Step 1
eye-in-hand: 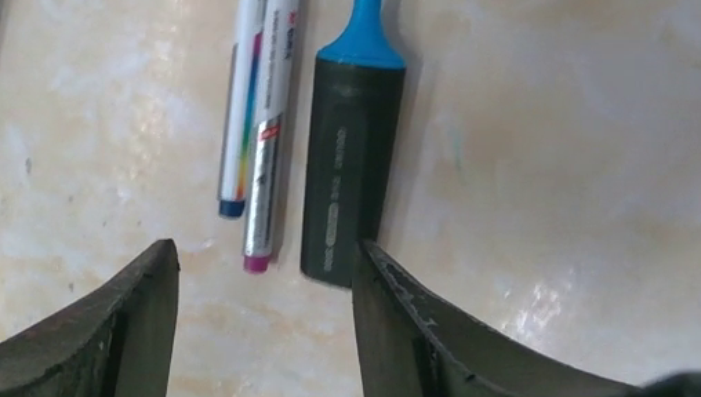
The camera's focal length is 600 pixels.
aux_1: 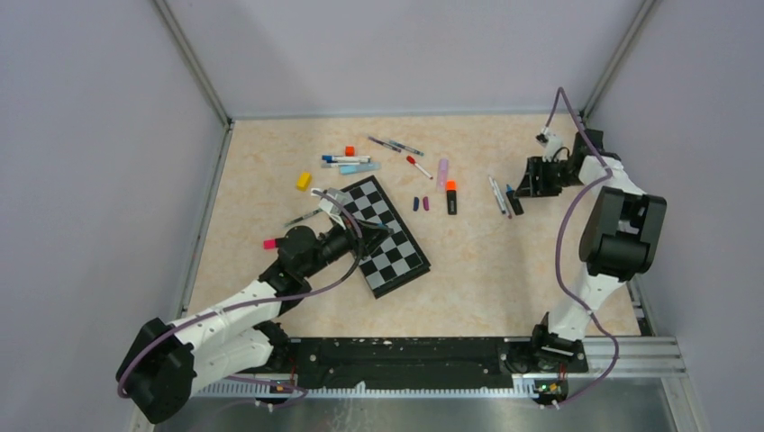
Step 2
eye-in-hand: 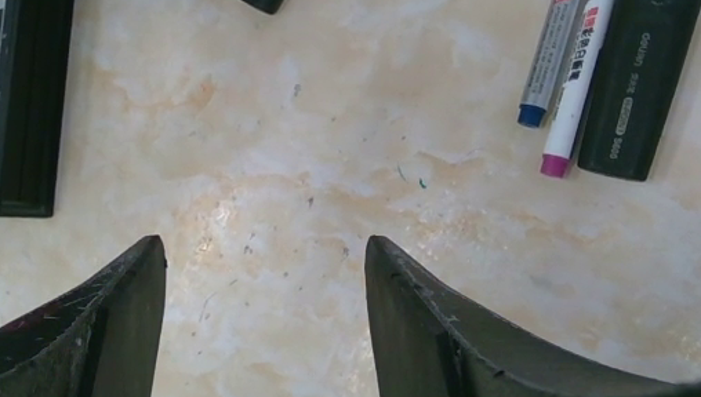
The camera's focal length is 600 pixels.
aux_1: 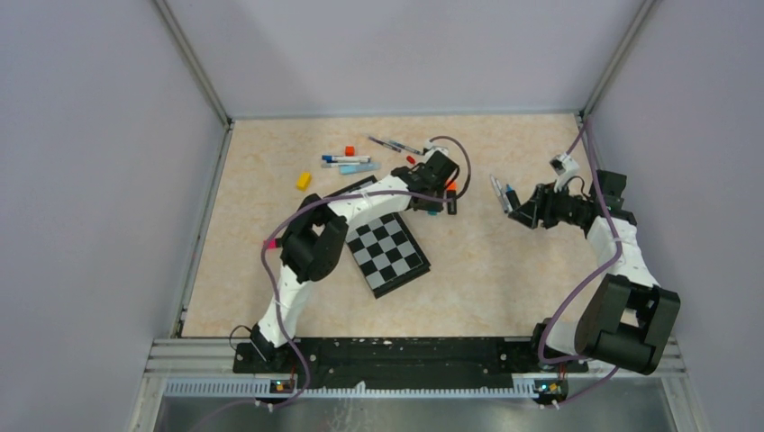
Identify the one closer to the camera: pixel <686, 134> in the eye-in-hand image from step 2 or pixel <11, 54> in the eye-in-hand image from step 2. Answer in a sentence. The nearer to the camera, of pixel <686, 134> in the eye-in-hand image from step 2 and pixel <11, 54> in the eye-in-hand image from step 2, is pixel <686, 134> in the eye-in-hand image from step 2.
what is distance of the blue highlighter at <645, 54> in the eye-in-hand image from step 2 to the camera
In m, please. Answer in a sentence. The photo places the blue highlighter at <645, 54> in the eye-in-hand image from step 2 at a depth of 0.23 meters.
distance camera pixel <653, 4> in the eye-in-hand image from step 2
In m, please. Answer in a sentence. Pixel <653, 4> in the eye-in-hand image from step 2 sits 0.23 meters from the camera.
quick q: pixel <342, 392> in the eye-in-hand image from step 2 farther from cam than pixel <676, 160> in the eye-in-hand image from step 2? yes
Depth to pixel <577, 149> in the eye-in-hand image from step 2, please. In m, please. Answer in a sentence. From where the picture was taken, pixel <577, 149> in the eye-in-hand image from step 2 is about 0.25 meters away.
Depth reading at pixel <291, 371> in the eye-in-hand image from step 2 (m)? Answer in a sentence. Looking through the camera, pixel <291, 371> in the eye-in-hand image from step 2 is about 0.28 meters away.
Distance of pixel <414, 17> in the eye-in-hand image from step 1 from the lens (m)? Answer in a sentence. Pixel <414, 17> in the eye-in-hand image from step 1 appears at a camera distance of 0.18 meters.
